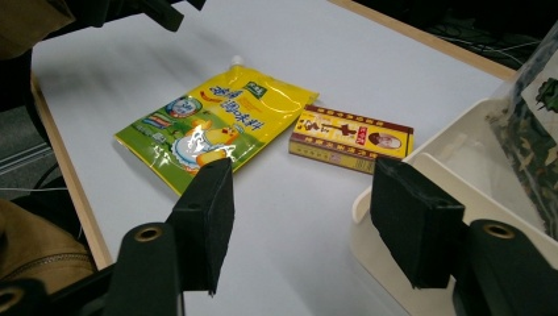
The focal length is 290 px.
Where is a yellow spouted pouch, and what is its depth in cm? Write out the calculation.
Location: (220, 123)
Edges: (148, 166), (293, 84)
Span in the image = √((293 − 148)² + (166 − 84)²) = 167 px
Physical span ≈ 20.1 cm
Distance = focal length × physical span / span in the image = 290 × 20.1 / 167 = 34.9 cm
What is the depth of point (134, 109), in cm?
36.3
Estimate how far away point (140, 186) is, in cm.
28.8
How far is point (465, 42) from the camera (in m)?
1.734
